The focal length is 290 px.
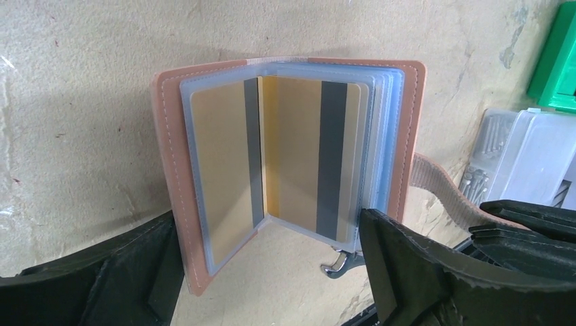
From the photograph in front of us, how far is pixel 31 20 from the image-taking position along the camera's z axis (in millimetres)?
105

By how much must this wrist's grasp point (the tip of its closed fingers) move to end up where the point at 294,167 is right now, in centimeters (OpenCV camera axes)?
(0.9, -2.3, 1.1)

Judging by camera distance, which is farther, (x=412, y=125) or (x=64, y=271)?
(x=412, y=125)

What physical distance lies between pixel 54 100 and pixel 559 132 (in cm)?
45.7

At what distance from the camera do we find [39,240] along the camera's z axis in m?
0.13

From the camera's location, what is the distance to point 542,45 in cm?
33.6

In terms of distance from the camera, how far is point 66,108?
0.12 m

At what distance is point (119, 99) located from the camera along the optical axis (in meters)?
0.13

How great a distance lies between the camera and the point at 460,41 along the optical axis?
0.814 feet

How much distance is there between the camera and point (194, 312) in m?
0.19

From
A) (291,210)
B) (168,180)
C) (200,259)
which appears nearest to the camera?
(168,180)

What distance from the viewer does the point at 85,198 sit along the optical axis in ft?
0.44

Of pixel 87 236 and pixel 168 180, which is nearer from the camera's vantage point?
pixel 168 180

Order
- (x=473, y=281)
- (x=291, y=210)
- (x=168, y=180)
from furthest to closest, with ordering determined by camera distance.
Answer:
(x=291, y=210) → (x=168, y=180) → (x=473, y=281)

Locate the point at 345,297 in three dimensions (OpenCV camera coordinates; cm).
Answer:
(5.4, 13.3, 29.0)

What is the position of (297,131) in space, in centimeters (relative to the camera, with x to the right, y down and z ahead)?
(0.3, -1.7, 14.9)

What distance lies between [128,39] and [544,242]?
181mm

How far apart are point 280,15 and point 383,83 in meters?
0.07

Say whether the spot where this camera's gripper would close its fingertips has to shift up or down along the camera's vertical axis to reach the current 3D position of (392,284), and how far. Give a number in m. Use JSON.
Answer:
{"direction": "down", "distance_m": 0.018}

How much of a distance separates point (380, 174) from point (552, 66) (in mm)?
332

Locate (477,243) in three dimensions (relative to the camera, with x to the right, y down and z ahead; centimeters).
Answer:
(7.6, 3.2, 11.9)

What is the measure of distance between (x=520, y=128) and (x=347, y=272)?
0.726 ft

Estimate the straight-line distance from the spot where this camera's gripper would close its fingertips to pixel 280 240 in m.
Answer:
0.07

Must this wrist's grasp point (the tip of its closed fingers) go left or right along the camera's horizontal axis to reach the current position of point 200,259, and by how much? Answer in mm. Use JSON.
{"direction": "left", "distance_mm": 34}

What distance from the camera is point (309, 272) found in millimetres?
244

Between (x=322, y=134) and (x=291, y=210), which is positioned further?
(x=291, y=210)

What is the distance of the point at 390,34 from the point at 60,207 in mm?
216
